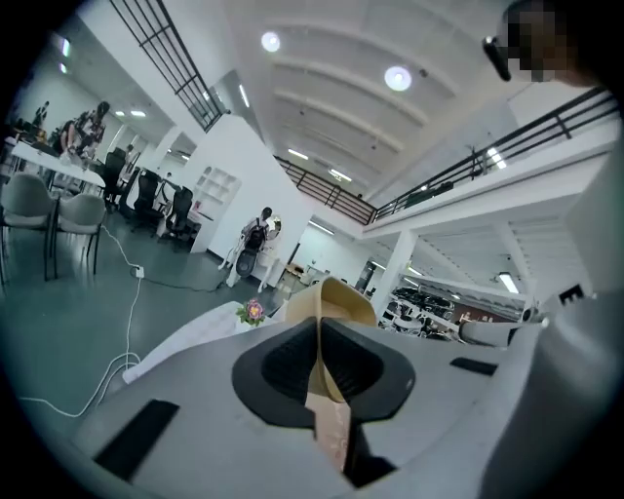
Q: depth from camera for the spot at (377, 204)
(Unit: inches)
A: 296.1 in.
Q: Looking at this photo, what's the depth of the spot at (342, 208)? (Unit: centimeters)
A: 500.5 cm.
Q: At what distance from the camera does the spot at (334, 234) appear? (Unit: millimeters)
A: 5805 mm.
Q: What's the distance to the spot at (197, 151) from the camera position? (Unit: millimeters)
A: 2930 mm.
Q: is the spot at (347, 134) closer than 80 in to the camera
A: No.
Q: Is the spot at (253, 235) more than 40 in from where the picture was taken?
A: Yes.
